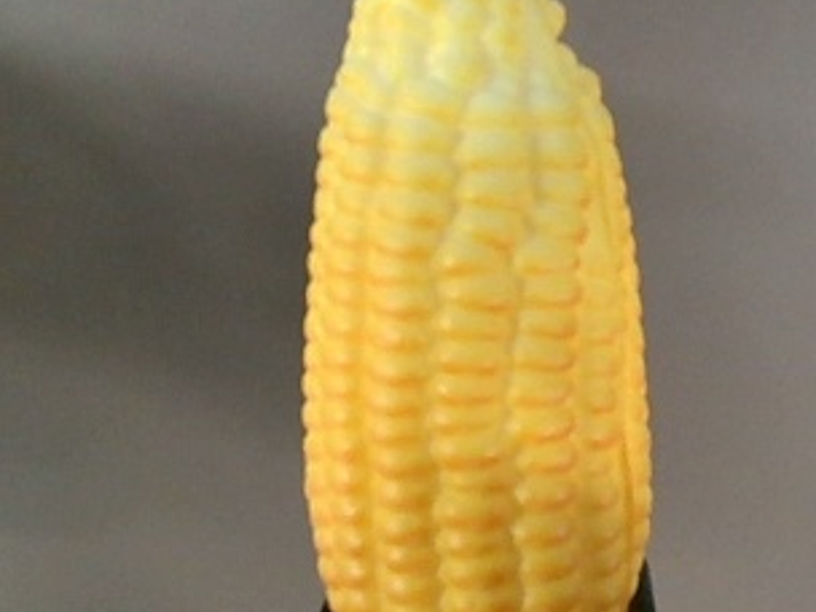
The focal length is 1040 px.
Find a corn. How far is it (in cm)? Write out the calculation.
Pixel: (471, 366)
Opposite edges: (307, 336), (640, 336)
Size in the image = 640 - 307 = 333 px
Actual size ≈ 4.1 cm
Depth = focal length · actual size / size in the image = 1040 · 4.1 / 333 = 12.8 cm
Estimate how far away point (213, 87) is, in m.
0.381
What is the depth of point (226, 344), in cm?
42.5
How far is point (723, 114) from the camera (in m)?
0.333
